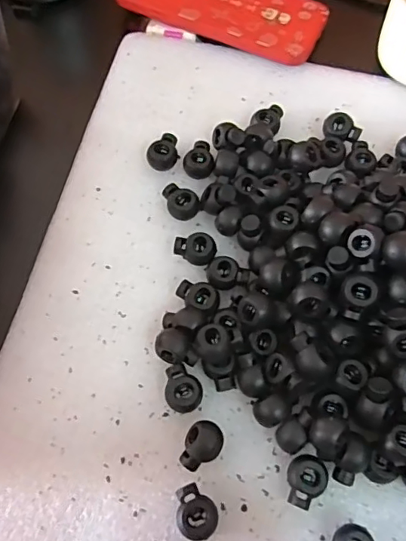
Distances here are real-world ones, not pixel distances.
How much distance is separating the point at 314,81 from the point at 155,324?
7.46 inches

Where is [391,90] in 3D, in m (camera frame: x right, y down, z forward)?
(0.122, -0.116, 0.329)

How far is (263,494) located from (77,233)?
0.17 m

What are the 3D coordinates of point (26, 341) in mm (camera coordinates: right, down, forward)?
(-91, 36, 264)

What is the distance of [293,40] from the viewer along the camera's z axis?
0.33 m

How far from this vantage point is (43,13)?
0.37 meters

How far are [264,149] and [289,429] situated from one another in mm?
154

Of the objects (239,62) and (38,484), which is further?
(239,62)

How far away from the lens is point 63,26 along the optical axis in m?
0.38

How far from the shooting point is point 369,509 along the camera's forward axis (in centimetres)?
23.8

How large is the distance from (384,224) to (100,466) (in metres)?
0.18

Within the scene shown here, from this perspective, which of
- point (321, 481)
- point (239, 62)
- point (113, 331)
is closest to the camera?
point (321, 481)

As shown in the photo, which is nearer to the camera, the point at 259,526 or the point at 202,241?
the point at 259,526

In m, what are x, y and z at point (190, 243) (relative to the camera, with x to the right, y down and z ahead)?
(-0.007, -0.015, 0.273)

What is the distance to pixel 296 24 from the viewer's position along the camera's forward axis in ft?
1.13

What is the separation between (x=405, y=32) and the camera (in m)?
0.31

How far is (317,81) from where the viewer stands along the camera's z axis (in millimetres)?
329

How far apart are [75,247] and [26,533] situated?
14.0 cm

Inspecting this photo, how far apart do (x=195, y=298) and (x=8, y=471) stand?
0.390 ft

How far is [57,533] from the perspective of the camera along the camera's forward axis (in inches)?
9.09

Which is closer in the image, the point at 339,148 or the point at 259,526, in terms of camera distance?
the point at 259,526

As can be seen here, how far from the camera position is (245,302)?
25.0 cm

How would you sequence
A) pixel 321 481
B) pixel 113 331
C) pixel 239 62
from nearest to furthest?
pixel 321 481
pixel 113 331
pixel 239 62
